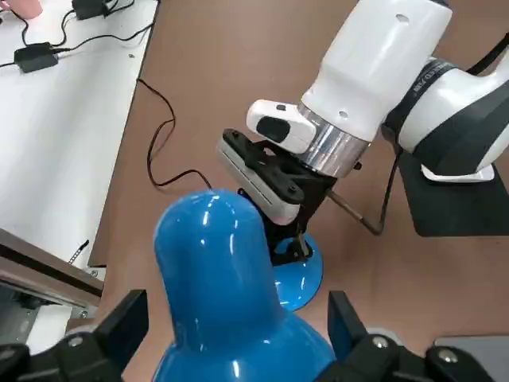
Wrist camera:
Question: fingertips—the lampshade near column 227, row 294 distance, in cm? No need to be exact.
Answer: 2 cm.

